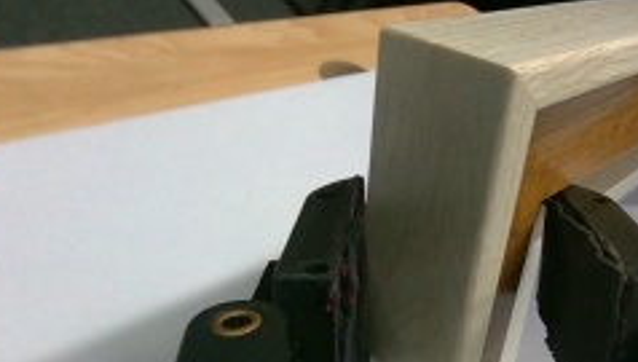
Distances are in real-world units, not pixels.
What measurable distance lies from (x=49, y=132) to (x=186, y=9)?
136.7cm

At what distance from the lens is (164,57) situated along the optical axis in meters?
0.411

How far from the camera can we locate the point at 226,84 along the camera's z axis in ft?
1.332

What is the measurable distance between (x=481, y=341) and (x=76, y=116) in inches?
12.20

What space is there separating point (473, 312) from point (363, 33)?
17.97 inches

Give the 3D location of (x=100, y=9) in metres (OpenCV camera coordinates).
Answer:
(-0.516, -0.410, 1.508)

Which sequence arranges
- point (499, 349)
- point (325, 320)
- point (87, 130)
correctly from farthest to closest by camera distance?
point (87, 130) > point (499, 349) > point (325, 320)

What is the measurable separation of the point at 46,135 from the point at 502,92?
0.308 meters

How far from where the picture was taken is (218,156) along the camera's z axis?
1.070 ft

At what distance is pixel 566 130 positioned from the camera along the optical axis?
0.296ft

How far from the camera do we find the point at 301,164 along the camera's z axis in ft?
1.111

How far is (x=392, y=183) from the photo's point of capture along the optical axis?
0.089 metres

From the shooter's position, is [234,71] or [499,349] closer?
[499,349]

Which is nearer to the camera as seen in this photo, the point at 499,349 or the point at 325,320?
the point at 325,320

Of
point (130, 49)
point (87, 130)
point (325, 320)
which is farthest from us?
point (130, 49)

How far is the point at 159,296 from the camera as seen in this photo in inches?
10.00

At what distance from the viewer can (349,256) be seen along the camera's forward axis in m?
0.089

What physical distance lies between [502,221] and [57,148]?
271 millimetres

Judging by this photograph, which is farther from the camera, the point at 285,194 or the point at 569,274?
the point at 285,194

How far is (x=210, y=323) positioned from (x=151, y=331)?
182 millimetres

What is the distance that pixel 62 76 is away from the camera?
0.369m

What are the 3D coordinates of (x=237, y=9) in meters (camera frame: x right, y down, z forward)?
(-0.216, -0.468, 1.669)

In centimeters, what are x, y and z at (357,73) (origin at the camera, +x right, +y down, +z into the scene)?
(3.2, -8.4, 46.5)
